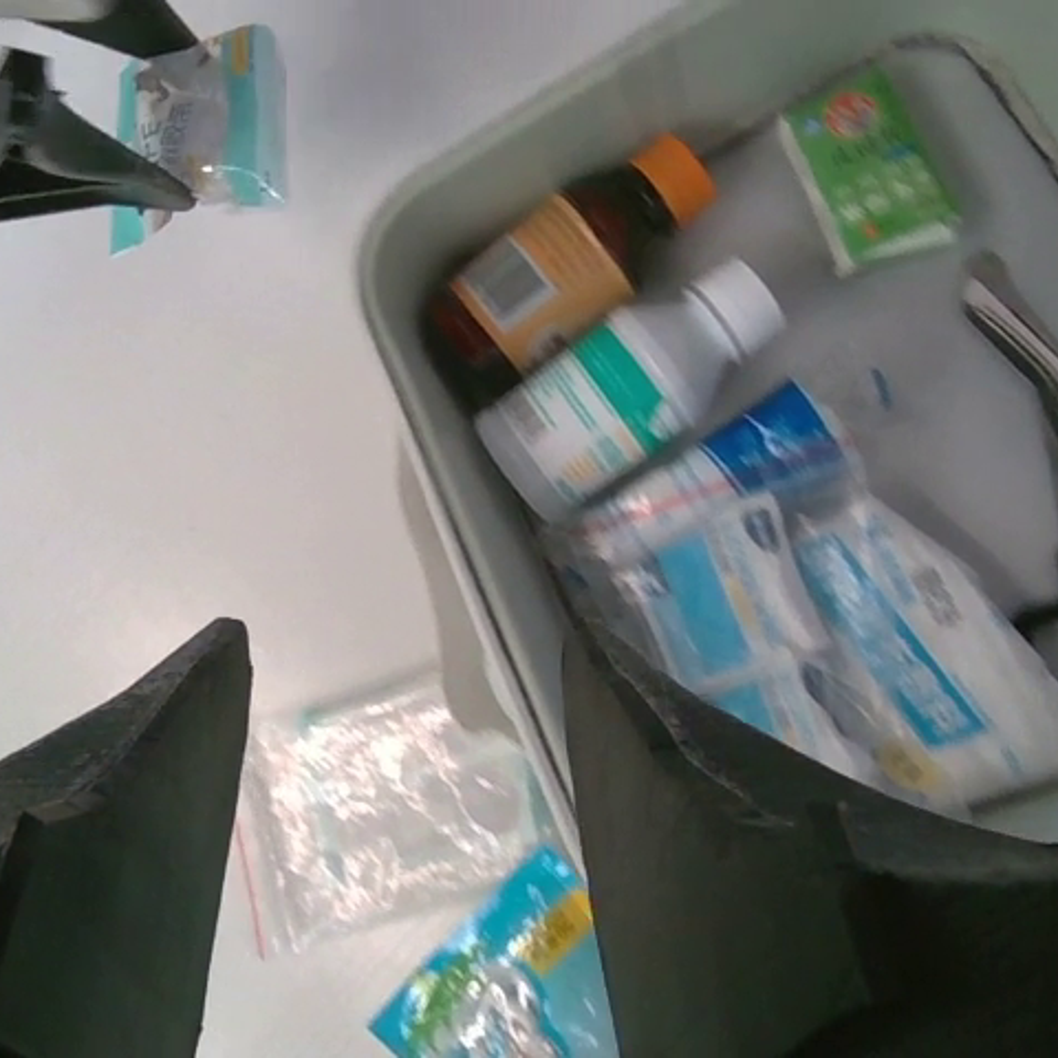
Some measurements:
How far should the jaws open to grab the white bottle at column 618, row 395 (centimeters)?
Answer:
roughly 4.3 cm
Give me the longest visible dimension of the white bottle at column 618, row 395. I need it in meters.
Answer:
It's 0.099 m long.
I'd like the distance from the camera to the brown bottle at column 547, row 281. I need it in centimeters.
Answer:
31.2 cm from the camera.
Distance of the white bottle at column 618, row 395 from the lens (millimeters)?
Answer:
About 297 mm from the camera.
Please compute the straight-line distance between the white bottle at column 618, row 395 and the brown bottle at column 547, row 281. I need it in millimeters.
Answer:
Around 47 mm.
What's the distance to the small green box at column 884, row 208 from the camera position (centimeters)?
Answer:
It's about 29.5 cm away.
